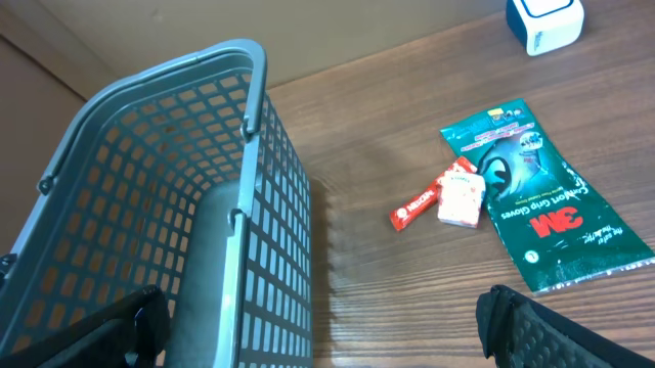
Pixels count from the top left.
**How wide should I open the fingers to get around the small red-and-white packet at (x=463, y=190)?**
Somewhere near 0.055 m.

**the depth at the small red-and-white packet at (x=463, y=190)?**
Around 0.477 m.

